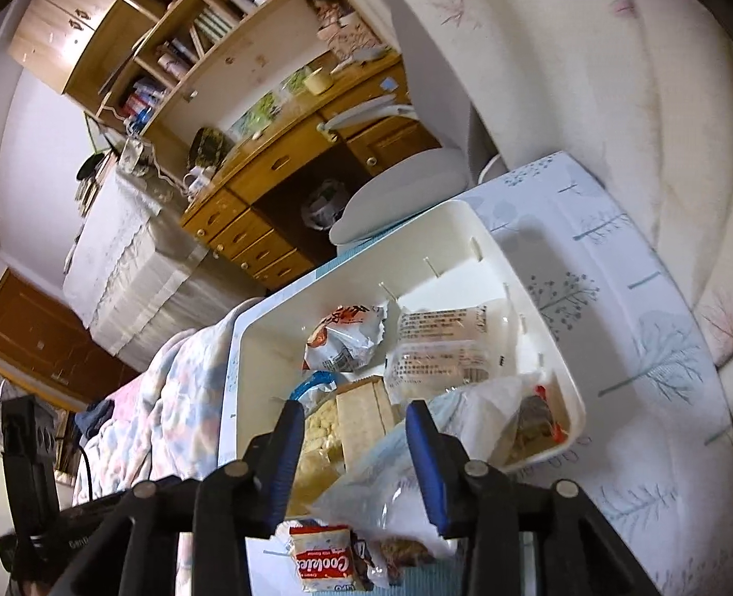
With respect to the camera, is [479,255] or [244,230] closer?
[479,255]

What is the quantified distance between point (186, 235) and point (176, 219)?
0.099m

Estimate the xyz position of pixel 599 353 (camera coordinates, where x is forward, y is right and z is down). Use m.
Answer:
(0.225, 0.211, 0.044)

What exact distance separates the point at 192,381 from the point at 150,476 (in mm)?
417

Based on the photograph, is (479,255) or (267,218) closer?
(479,255)

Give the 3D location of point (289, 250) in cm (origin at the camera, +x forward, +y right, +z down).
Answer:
(147.2, -36.8, -22.8)

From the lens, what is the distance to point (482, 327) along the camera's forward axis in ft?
0.884

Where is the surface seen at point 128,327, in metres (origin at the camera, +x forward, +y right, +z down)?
(1.668, -1.581, 0.160)

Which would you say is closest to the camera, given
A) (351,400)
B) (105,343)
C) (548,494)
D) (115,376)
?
(548,494)

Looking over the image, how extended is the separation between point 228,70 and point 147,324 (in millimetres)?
1550

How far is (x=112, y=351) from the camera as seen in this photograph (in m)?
1.920

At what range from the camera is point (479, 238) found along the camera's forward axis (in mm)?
304

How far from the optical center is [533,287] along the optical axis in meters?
0.297

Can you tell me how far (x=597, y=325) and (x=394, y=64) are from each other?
0.988 meters

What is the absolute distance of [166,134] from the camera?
50.84 inches

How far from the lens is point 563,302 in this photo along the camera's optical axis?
27.0cm

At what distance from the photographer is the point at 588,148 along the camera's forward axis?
28.4 cm

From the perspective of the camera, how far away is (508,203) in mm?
368

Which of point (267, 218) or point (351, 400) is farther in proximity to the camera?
point (267, 218)

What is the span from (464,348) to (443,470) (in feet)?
0.633

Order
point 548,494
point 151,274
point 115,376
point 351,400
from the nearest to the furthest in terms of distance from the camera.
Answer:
point 548,494
point 351,400
point 151,274
point 115,376

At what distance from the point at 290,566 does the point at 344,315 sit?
0.315 meters

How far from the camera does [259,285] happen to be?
66.43 inches
